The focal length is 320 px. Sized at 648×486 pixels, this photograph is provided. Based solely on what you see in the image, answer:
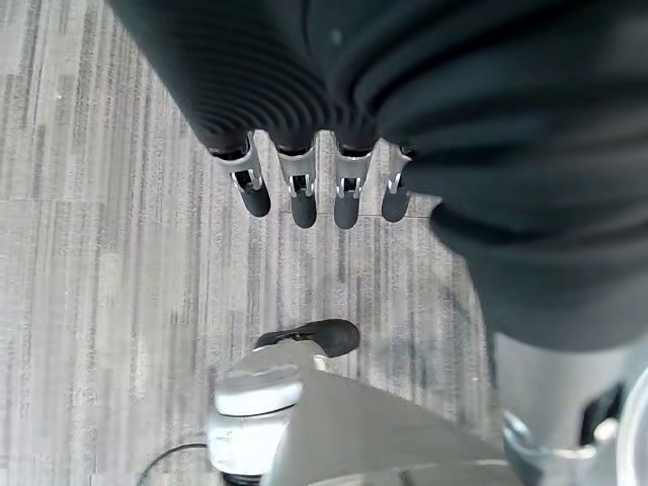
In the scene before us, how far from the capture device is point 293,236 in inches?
21.39

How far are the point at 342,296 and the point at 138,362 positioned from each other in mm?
347

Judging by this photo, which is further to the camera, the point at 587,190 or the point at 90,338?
the point at 90,338

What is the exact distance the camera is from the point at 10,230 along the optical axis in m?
0.51

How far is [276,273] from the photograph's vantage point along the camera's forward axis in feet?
1.76

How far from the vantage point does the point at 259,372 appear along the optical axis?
9.91 inches

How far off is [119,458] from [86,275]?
0.29 m

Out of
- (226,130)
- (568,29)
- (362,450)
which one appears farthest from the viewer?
(362,450)

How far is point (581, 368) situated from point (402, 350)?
0.51 metres

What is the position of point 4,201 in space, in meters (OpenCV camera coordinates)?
(-0.529, -0.096, 0.509)

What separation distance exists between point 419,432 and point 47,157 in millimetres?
676

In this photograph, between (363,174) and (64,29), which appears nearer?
(363,174)

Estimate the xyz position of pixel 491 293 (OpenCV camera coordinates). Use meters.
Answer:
(0.033, 0.007, 0.065)

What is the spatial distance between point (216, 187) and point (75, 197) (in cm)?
22.4

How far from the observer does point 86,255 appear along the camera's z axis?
0.52m

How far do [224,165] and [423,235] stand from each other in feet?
1.60

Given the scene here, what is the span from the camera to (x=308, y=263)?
542 millimetres

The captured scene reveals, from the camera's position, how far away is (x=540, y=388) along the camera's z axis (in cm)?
6.9

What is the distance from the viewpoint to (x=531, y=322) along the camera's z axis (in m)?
0.06

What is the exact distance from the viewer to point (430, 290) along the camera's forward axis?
22.08 inches

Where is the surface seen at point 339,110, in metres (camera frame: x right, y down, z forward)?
(0.002, -0.034, 0.071)

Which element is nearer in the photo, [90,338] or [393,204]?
[393,204]

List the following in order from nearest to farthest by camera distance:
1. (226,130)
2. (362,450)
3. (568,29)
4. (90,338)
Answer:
1. (568,29)
2. (226,130)
3. (362,450)
4. (90,338)
